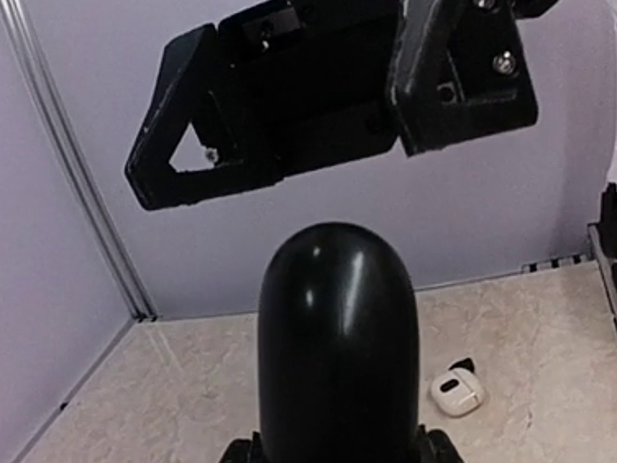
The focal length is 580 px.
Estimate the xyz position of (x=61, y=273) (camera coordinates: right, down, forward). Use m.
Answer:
(-0.383, 0.071, 0.848)

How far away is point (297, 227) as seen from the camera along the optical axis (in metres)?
0.844

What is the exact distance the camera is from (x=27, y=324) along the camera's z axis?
0.766 metres

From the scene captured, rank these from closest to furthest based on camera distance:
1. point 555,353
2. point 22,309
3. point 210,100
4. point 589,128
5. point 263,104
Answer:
point 210,100 < point 263,104 < point 555,353 < point 589,128 < point 22,309

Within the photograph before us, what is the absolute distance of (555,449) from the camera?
441 millimetres

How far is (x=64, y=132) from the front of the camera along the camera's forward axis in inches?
34.23

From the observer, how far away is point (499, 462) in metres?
0.454

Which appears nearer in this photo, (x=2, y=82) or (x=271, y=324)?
(x=271, y=324)

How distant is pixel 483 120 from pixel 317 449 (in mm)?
129

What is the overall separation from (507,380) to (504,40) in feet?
1.446

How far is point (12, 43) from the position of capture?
2.622 ft

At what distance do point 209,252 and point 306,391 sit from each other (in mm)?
844

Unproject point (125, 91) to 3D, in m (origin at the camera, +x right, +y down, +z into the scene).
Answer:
(-0.274, -0.204, 0.817)

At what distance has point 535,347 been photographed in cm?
56.6

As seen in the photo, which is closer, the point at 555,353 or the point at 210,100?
the point at 210,100

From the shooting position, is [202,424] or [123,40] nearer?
[202,424]

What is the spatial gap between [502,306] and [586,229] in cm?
18.8

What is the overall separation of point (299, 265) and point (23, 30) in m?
0.902

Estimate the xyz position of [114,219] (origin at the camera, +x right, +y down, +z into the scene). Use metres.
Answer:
(-0.325, -0.017, 0.934)

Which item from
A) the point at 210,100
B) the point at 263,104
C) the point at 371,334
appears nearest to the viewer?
the point at 371,334

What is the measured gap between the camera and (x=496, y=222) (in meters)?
0.756

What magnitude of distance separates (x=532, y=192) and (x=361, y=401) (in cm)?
70.8

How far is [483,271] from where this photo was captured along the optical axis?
0.797 m
